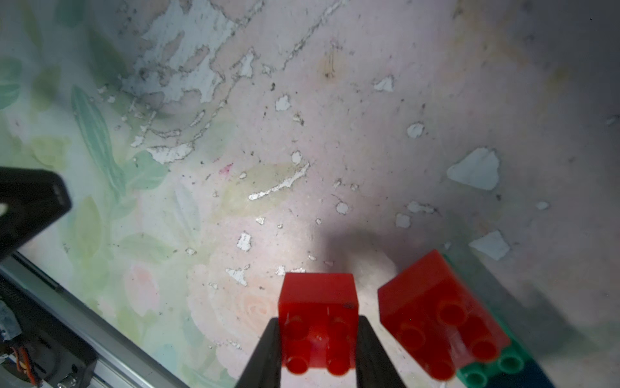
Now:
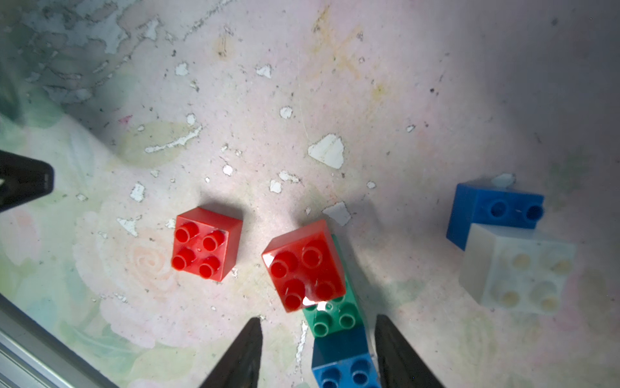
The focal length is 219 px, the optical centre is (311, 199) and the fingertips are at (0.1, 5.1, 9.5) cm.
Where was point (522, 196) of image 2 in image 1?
out of view
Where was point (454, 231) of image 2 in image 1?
out of view
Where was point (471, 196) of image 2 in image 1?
out of view
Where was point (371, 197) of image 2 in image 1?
[542, 221]
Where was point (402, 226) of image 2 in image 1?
[592, 254]
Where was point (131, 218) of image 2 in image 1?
[239, 268]
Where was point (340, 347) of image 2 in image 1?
out of view
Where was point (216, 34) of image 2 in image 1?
[321, 53]
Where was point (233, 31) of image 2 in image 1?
[342, 44]
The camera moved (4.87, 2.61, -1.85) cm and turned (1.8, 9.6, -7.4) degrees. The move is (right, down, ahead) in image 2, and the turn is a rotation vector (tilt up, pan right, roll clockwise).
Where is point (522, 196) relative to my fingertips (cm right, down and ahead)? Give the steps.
In image 1: out of view, so can't triangulate
Depth ~ 10.6 cm
Right of the camera = (x - centre x) * depth / focal length = (522 - 311) * 10.6 / 219 = 10.2 cm
Down from the camera = (y - centre y) * depth / focal length = (196 - 199) * 10.6 / 219 = -0.1 cm
Offset = (right, down, depth) - fingertips = (10.2, -0.1, 10.6) - (0.1, 5.1, 9.5) = (10.1, -5.2, 1.1) cm
Would the fingertips close on that exact spot? no
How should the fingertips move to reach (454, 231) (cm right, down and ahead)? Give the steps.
In image 1: out of view, so can't triangulate
Depth ~ 12.5 cm
Right of the camera = (x - centre x) * depth / focal length = (454 - 311) * 12.5 / 219 = 8.2 cm
Down from the camera = (y - centre y) * depth / focal length = (231 - 199) * 12.5 / 219 = 1.8 cm
Offset = (right, down, depth) - fingertips = (8.2, 1.8, 12.5) - (0.1, 5.1, 9.5) = (8.1, -3.3, 3.0) cm
Would the fingertips close on that exact spot? no
